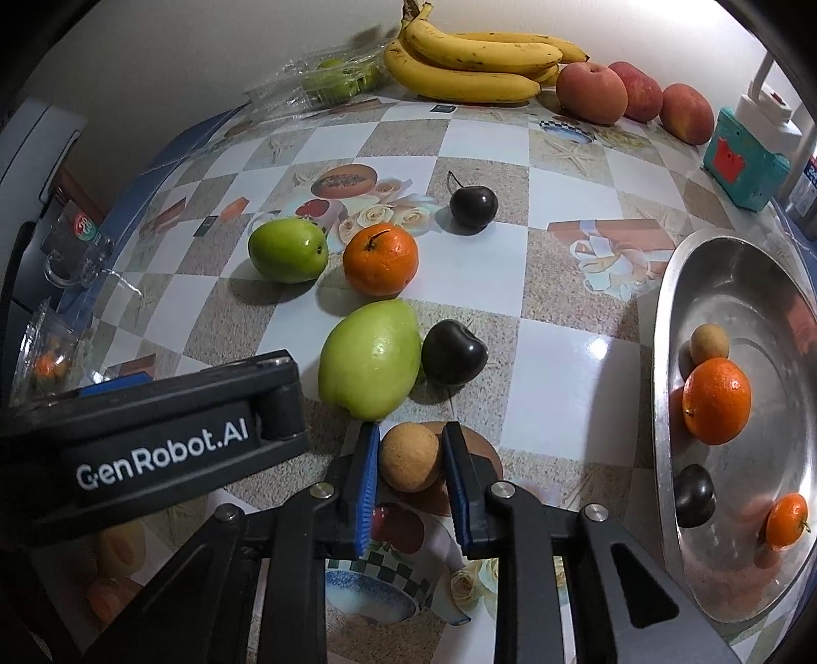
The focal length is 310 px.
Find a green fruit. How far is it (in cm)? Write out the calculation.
Location: (370, 356)
Opposite edges: (365, 420), (374, 303)
Size in the image = sqrt((374 - 365)^2 + (420 - 303)^2) = 117 px
Actual size ≈ 4.6 cm
Depth = focal length * actual size / size in the image = 310 * 4.6 / 117 = 12.2 cm
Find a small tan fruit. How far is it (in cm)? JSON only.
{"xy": [409, 448], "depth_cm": 10.8}
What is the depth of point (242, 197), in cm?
22.7
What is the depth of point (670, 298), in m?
0.10
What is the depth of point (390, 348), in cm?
11.3
